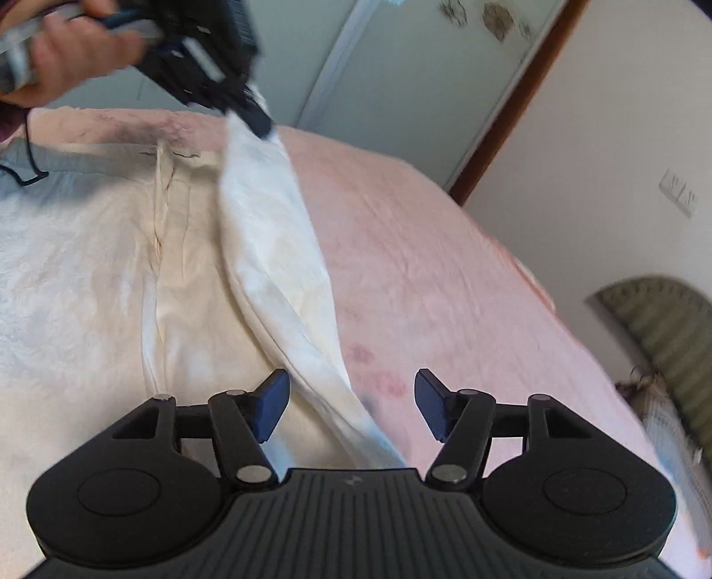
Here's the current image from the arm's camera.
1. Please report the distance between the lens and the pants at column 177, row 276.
8 in
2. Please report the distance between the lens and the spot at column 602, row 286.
42 in
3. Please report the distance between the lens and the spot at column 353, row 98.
39 in
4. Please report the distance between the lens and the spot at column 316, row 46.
30 in
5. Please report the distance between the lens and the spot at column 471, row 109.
49 in
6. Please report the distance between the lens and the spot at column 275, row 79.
31 in
